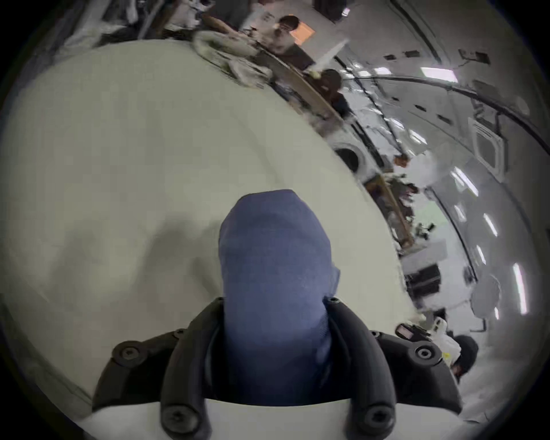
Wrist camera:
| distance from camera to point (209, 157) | 7.9 inches |
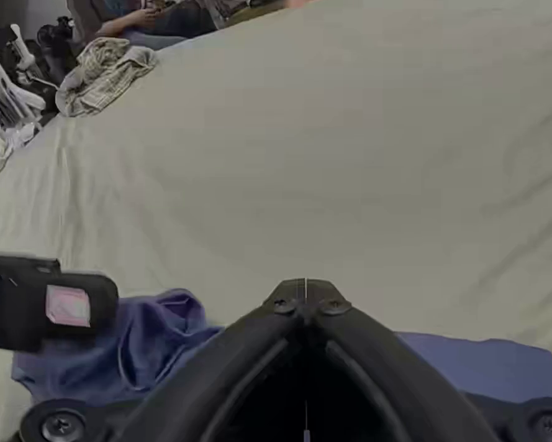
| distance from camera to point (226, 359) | 3.1 inches |
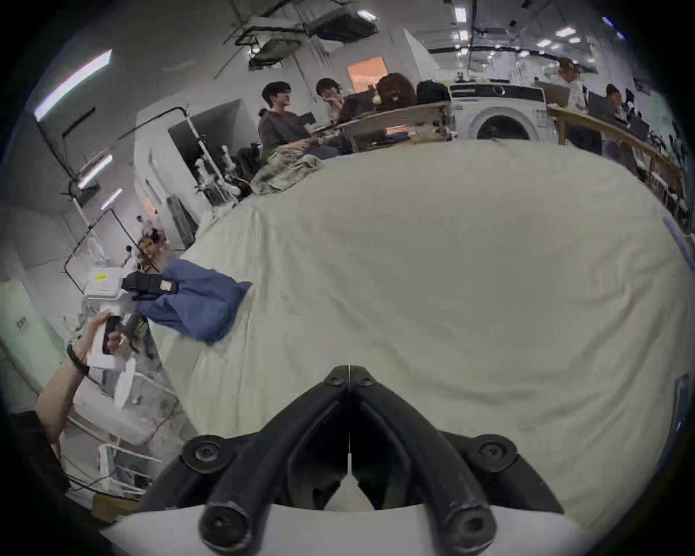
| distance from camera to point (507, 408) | 4.2 inches |
